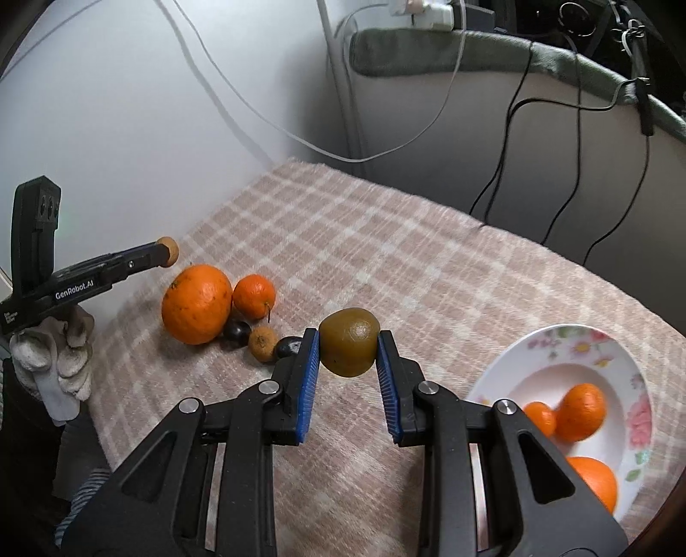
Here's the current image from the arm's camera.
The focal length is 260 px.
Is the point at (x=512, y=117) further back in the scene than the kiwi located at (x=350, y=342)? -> yes
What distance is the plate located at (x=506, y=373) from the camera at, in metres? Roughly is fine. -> 0.13 m
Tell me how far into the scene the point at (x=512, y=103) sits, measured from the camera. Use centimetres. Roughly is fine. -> 24 cm
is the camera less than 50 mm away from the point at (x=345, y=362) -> no
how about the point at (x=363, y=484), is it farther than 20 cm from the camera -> no
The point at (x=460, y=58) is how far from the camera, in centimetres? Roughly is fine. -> 22 cm
